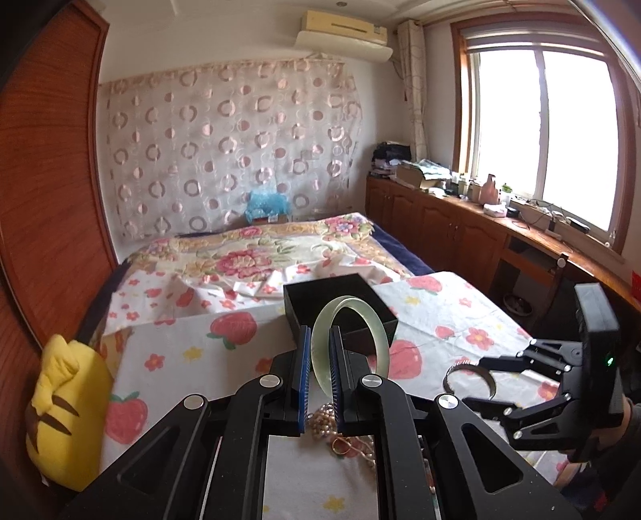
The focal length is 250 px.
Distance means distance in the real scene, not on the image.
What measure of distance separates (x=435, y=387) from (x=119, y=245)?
96.58 inches

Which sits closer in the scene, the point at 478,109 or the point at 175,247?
the point at 175,247

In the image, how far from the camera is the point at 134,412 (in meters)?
0.208

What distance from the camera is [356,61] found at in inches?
64.96

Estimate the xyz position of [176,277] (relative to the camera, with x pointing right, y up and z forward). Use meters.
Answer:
(-0.582, -0.024, 0.882)

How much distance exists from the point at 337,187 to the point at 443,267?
1.201 metres

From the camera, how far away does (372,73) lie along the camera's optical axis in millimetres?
1755

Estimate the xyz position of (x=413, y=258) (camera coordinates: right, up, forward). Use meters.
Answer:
(0.476, 0.068, 1.195)

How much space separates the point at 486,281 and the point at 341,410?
155.2 centimetres

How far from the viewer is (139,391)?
0.236m

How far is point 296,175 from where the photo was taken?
80.84 inches

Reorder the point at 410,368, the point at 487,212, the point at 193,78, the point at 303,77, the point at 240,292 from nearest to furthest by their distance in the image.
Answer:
the point at 410,368
the point at 240,292
the point at 487,212
the point at 193,78
the point at 303,77

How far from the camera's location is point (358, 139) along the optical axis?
2.050m

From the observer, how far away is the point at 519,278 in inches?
52.98

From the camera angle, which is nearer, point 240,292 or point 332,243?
point 240,292

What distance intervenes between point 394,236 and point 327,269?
126.2 centimetres

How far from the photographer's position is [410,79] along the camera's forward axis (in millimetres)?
1594

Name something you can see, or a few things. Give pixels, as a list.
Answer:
- pale green jade bangle (349,343)
- yellow plush toy (66,404)
